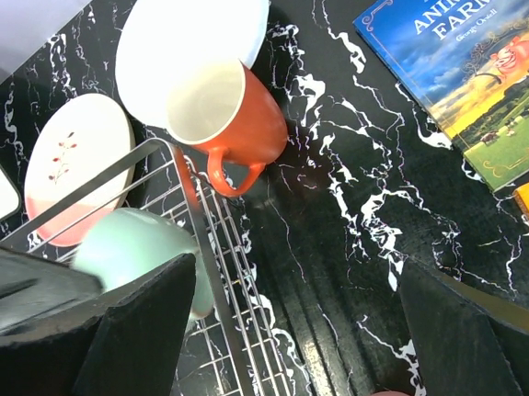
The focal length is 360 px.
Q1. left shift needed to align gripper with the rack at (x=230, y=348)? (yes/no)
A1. yes

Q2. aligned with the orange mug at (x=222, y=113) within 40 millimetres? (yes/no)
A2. no

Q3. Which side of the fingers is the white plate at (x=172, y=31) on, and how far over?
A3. left 14.8 centimetres

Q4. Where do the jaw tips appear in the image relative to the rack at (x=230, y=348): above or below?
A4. above

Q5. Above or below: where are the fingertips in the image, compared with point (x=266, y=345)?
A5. above

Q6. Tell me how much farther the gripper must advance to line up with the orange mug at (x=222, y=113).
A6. 20.0 centimetres

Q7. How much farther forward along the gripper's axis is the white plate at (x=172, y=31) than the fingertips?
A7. 37.0 centimetres

